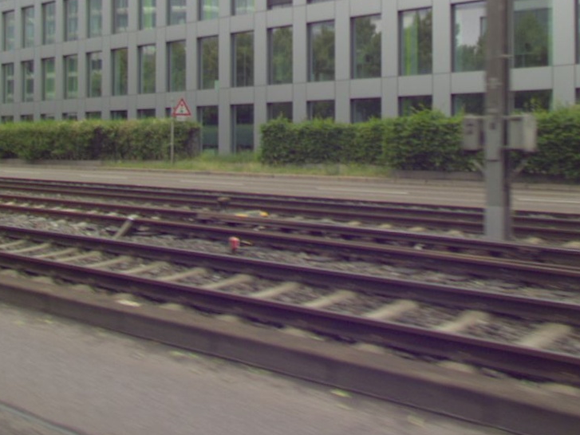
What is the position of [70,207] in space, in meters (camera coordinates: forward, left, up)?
(16.44, 4.51, 0.20)

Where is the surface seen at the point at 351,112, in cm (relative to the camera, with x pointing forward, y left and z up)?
(3454, -269, 443)

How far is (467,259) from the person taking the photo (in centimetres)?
1021

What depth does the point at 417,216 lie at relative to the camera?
14.9 meters

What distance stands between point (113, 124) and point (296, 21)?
9.85 meters

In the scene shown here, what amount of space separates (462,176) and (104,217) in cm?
1154

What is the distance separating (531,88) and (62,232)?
21.0 metres

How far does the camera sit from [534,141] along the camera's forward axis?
10.7 metres

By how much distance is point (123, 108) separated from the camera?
148 ft

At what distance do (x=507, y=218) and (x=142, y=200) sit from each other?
27.5ft

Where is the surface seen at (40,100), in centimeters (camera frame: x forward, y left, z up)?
(5077, 1614, 732)

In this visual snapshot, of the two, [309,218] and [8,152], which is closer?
[309,218]

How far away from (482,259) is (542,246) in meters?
0.78

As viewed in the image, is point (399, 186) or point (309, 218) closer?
point (309, 218)

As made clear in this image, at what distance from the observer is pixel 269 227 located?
12601 mm

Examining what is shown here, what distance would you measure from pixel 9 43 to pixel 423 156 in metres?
40.0

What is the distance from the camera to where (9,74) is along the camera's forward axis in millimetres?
54681

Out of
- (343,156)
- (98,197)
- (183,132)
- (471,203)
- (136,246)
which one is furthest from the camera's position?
(183,132)

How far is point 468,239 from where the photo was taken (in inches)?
404

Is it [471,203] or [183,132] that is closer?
[471,203]

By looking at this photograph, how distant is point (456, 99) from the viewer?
3136cm

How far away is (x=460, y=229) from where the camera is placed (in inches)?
495

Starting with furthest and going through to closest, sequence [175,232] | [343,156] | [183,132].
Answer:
1. [183,132]
2. [343,156]
3. [175,232]
